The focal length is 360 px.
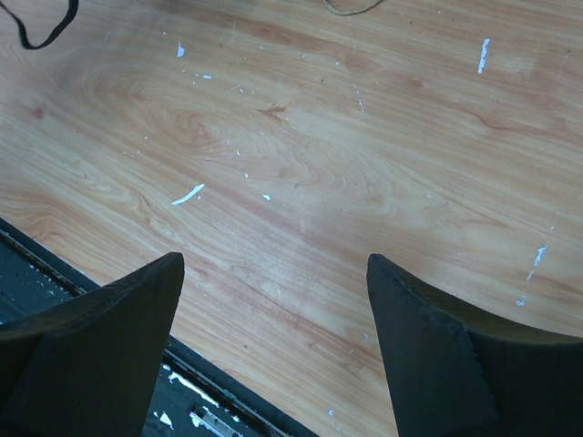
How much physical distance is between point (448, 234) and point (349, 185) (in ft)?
0.25

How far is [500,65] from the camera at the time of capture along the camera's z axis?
24.5cm

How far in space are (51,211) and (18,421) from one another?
1.119 ft

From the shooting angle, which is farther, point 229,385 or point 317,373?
point 229,385

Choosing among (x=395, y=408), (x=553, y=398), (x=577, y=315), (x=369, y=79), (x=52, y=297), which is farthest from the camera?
(x=52, y=297)

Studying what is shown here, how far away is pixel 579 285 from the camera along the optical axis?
216 millimetres

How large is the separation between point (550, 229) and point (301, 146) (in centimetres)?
17.9

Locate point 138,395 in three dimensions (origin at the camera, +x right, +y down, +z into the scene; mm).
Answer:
(-45, 54, 106)

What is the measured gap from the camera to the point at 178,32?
1.078ft

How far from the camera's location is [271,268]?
0.27 m

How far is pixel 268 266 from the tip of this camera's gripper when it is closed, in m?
0.13

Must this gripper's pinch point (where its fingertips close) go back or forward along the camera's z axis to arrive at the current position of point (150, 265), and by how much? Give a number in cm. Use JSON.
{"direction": "back", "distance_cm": 2.3}

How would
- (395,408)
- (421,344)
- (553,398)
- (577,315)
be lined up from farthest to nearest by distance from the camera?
(577,315) → (395,408) → (421,344) → (553,398)

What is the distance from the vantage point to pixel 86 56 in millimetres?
358

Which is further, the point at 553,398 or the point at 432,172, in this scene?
the point at 432,172

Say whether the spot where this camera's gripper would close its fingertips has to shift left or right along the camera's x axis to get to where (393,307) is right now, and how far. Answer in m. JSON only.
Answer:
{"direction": "right", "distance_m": 0.040}

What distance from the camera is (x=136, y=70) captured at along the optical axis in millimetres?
338

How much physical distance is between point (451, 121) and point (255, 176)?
0.496ft

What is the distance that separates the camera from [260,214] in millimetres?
282

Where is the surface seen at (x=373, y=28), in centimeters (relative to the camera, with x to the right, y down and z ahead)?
(6.6, -14.7, 27.5)

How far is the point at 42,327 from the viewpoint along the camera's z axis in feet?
0.23

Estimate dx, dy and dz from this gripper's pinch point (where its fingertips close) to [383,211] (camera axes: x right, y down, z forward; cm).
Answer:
(7.4, -2.3, 10.7)

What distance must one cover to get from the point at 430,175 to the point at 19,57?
445 millimetres

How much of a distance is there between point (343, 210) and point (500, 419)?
20.6 centimetres

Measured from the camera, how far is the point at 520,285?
22.5 centimetres

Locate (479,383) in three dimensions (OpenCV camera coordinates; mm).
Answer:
(34, 30, 63)

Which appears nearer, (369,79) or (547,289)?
(547,289)
